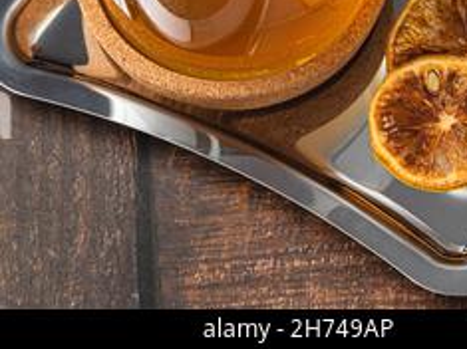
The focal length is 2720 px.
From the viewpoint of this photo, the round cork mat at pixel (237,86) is 0.791 m away.
